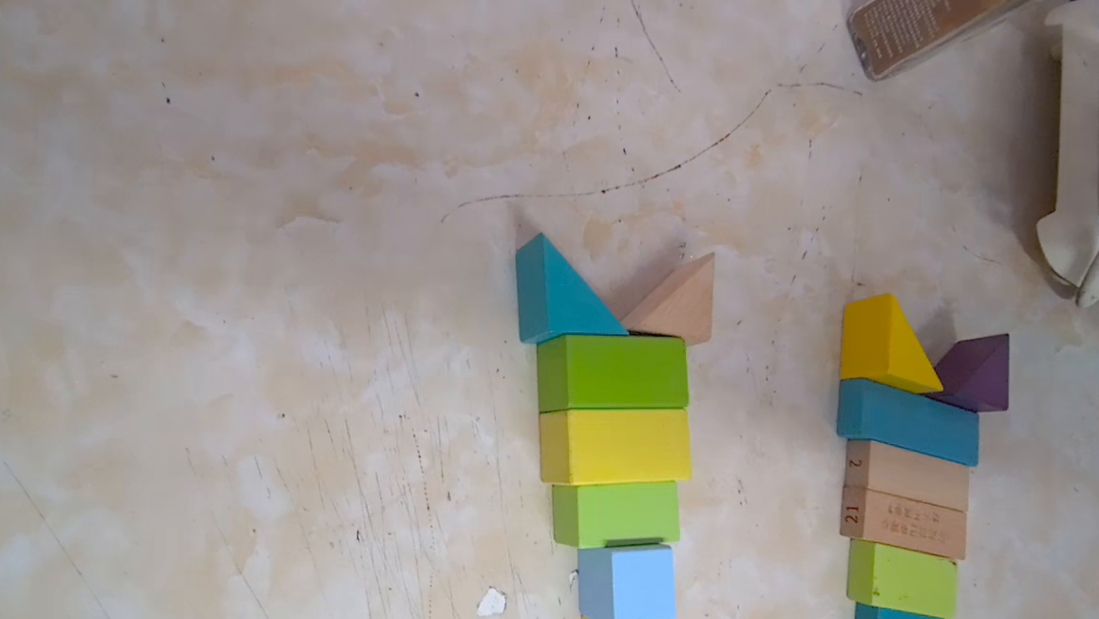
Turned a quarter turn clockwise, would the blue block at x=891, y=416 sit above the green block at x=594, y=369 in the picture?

no

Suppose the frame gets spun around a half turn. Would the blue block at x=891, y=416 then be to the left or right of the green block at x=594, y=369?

left

